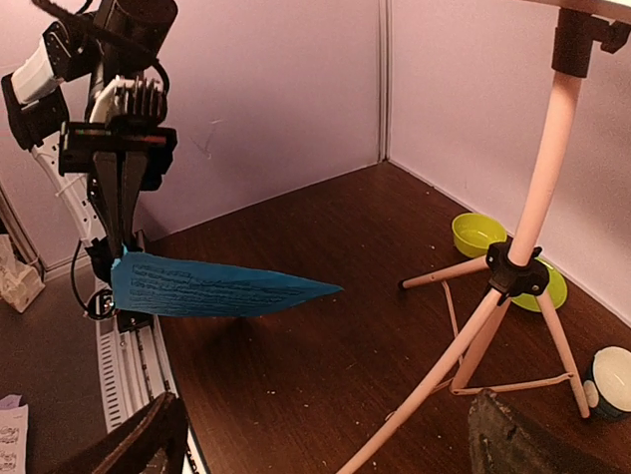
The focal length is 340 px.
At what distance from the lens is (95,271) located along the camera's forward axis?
0.503 metres

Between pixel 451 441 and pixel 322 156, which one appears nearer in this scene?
pixel 451 441

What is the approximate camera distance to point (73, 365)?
456mm

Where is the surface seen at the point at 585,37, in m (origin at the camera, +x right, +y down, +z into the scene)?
(0.150, -0.111, 0.122)

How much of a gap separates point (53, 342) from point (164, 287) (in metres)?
0.461

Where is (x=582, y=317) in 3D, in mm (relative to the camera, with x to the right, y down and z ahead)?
(482, 147, 466)

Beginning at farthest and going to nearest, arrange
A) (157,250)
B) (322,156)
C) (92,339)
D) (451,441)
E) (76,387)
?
(322,156) > (157,250) > (92,339) > (76,387) > (451,441)

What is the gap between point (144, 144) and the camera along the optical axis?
238 millimetres

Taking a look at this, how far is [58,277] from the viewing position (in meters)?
0.636

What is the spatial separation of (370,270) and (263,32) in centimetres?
57.1

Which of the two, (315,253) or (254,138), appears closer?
(315,253)

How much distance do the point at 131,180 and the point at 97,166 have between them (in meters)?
0.029

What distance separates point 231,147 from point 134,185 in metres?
0.579

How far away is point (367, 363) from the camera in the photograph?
46.5 cm

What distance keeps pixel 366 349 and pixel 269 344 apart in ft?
0.485

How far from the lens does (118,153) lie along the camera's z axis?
0.224 meters

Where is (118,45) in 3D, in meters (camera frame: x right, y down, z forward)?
(-0.160, -0.153, 0.210)

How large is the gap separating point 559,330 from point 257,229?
0.613 meters

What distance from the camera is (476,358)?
12.73 inches

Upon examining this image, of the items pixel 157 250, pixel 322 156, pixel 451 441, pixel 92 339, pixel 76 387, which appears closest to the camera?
pixel 451 441

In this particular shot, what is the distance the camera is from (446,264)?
612mm

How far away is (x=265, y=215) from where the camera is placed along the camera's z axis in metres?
0.783

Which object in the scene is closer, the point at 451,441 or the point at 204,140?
the point at 451,441
